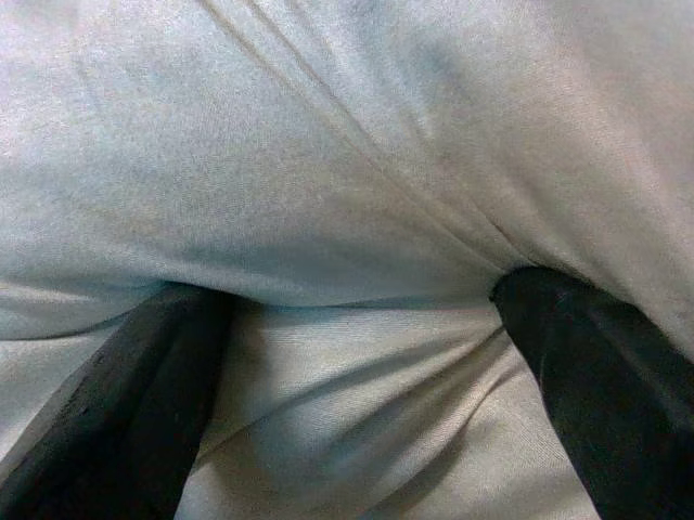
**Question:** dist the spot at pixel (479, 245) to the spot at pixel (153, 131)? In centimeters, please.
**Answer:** About 6.0 cm

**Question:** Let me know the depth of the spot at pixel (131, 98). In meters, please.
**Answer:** About 0.072 m

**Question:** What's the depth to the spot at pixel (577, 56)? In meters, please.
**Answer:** About 0.069 m

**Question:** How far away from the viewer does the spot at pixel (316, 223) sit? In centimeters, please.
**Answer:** About 7.7 cm

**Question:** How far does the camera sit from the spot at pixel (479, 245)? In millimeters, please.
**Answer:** About 83 mm

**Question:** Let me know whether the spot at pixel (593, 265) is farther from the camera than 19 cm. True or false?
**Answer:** False

